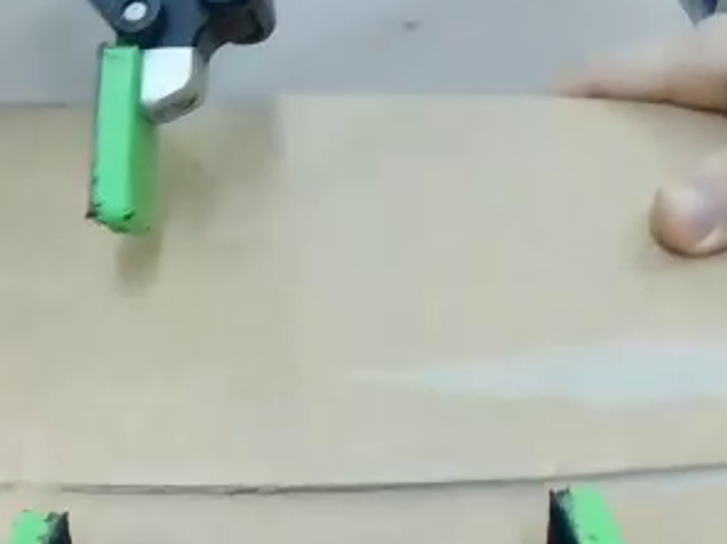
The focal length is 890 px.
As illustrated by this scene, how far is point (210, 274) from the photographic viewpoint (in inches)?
8.06

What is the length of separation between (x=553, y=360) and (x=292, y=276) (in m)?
0.063

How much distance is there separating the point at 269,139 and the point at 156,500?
106mm

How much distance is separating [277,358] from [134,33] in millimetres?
76

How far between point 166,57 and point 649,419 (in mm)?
130

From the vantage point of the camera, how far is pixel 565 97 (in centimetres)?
27.1

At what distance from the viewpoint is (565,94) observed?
0.890ft

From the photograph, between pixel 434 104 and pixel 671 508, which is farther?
pixel 434 104

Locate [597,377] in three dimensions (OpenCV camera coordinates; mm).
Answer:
(53, 24, 196)

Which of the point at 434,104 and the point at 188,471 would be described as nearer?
the point at 188,471

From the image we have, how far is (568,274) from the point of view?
214mm

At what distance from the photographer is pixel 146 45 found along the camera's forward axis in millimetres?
177

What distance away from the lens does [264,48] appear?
16.62 inches

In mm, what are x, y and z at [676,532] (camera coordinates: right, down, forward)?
(66, 54, 174)

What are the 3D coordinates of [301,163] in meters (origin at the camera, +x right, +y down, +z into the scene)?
(-0.016, -0.028, 0.230)

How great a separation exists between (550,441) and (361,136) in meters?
0.098

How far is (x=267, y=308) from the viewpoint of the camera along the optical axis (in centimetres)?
20.0

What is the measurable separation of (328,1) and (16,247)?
0.949 ft

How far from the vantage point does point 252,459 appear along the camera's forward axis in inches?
6.95

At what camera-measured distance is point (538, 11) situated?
18.21 inches
